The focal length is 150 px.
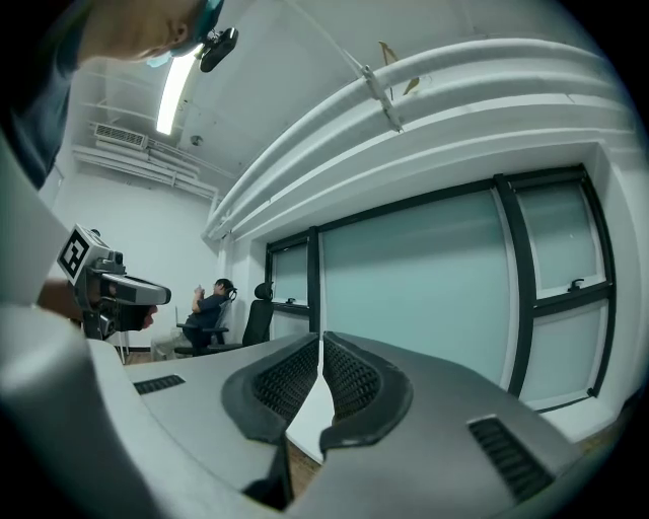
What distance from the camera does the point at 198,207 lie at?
2.273 meters

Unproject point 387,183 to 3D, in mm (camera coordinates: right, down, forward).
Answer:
(432, -498, 942)

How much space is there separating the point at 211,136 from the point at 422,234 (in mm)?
3097

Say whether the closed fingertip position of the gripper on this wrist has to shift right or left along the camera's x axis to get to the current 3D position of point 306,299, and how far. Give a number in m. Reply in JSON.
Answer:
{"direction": "left", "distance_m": 0.194}

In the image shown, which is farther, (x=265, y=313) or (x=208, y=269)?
(x=208, y=269)

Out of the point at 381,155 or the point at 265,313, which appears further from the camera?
the point at 265,313

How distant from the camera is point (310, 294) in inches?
61.27

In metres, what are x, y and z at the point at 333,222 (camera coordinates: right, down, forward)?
(0.092, -0.361, 1.573)

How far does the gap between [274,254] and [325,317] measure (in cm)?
123.3

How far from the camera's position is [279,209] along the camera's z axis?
166.3 cm

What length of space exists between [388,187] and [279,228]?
122.7 centimetres

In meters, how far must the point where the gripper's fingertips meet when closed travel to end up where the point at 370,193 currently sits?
1.141

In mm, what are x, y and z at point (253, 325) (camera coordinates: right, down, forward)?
(-684, 662, 1323)

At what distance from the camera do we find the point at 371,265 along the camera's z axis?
1.299m

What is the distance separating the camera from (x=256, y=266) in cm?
209.8

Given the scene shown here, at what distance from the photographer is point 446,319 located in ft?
2.846

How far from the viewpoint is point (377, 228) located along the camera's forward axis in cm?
130.7

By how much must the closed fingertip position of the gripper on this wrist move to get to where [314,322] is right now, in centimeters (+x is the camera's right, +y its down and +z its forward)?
(-8.8, 60.8, 135.9)

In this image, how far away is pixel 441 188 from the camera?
92.6 centimetres

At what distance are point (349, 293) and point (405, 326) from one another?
561 mm

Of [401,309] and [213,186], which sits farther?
[213,186]

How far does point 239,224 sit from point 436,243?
8.048 ft

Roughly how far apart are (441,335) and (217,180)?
12.547ft

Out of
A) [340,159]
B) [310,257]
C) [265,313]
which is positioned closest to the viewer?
[340,159]

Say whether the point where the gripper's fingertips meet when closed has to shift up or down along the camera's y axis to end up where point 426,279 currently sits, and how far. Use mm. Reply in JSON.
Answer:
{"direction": "down", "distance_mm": 111}

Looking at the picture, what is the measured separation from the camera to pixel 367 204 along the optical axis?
1.226m

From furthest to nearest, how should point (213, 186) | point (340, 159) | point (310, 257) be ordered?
point (213, 186), point (310, 257), point (340, 159)
